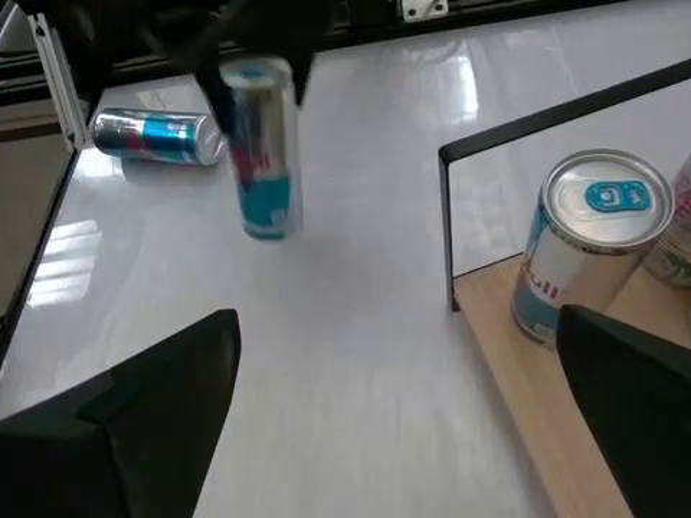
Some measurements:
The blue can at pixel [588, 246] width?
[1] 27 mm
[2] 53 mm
[2] 53 mm
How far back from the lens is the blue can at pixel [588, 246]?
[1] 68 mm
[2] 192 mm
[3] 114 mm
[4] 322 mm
[2] 192 mm
